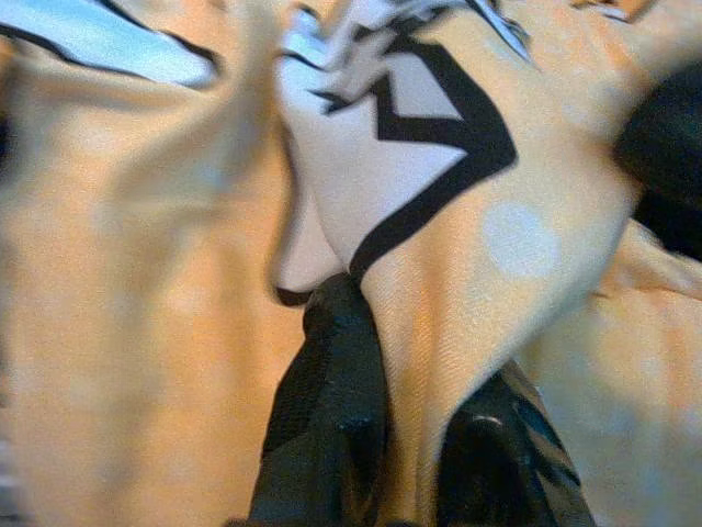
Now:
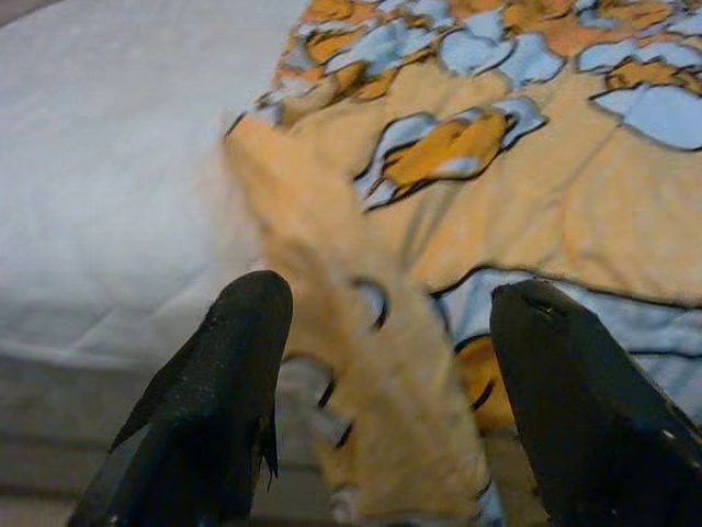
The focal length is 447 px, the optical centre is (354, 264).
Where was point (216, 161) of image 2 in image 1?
out of view
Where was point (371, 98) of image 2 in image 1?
out of view
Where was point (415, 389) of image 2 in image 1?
out of view
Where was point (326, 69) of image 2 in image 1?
out of view
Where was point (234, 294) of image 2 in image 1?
on the gripper
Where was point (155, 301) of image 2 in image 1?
out of view
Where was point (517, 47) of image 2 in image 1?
out of view
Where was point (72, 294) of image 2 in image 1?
out of view
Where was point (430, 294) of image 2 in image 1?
out of view
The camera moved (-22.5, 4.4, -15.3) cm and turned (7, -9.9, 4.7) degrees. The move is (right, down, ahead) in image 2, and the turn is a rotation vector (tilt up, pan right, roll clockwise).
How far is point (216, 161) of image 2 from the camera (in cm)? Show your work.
Match in image 1: out of view, so can't triangulate
Depth ≈ 47.4 cm
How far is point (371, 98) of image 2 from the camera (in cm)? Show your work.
Match in image 1: out of view, so can't triangulate
Depth ≈ 52.3 cm
